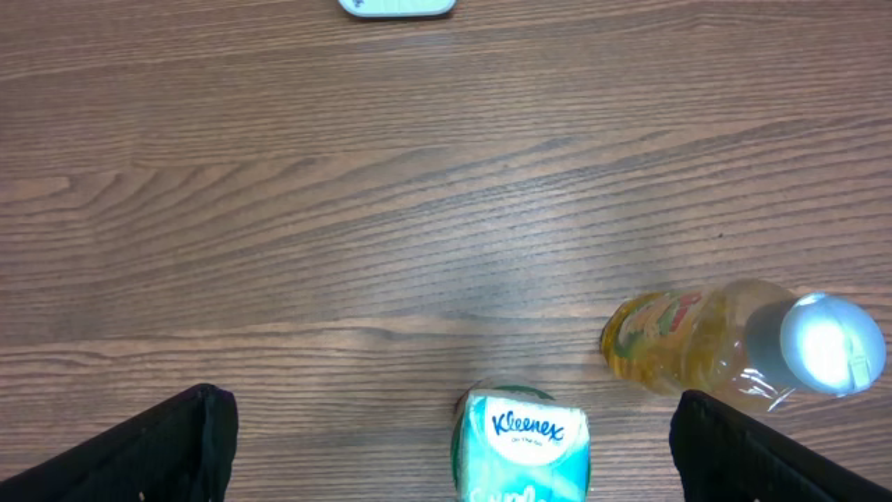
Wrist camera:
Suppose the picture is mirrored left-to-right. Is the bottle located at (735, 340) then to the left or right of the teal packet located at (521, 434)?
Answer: left
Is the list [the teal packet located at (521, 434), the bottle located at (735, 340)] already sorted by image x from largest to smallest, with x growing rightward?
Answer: no
